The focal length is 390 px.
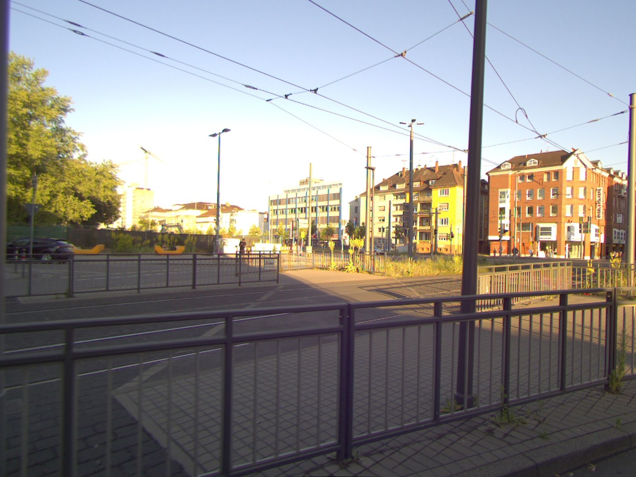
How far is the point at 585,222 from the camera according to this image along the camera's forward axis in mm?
68029

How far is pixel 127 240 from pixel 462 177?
39902mm

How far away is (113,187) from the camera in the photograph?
54583 millimetres

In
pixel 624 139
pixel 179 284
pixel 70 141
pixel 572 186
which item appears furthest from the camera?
pixel 572 186

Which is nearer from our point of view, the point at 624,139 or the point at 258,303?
the point at 258,303

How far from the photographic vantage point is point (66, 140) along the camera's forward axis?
2102 inches

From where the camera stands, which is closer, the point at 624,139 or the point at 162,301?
the point at 162,301

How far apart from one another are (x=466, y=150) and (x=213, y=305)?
623 cm

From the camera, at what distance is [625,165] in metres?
12.7

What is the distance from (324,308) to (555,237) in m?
78.3

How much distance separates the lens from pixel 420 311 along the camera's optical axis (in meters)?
7.64

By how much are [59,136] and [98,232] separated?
59.4 feet

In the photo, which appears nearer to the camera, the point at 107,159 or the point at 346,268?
the point at 346,268

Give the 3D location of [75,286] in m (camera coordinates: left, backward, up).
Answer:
(6.31, -10.57, -1.21)

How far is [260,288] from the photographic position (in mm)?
10648

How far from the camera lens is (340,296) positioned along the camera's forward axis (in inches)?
371

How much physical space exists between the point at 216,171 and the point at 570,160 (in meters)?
71.1

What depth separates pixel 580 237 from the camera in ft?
234

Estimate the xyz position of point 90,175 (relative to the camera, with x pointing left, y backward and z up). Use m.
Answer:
(29.17, -52.03, 7.79)

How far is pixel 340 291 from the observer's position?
10522 mm

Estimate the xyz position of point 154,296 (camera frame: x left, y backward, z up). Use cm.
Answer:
(371, -910, -127)

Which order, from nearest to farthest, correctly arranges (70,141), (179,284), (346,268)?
(179,284) < (346,268) < (70,141)

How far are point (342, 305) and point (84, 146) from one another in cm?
5712
